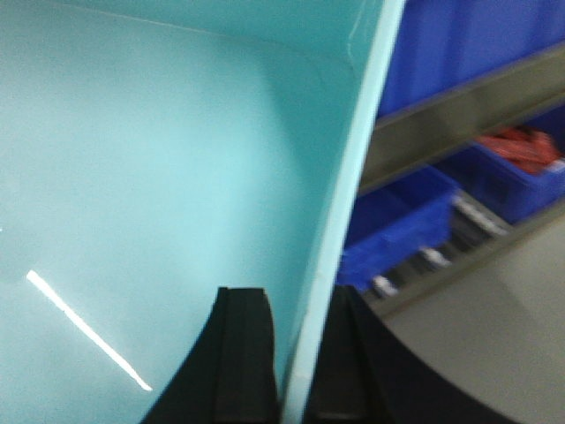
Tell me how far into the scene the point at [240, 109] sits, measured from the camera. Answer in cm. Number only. 20.5
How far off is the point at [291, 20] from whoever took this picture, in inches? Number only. 7.9
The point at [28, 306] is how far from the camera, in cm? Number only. 17.3
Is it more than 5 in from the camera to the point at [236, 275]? yes
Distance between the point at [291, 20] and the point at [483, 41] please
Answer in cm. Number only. 42.2
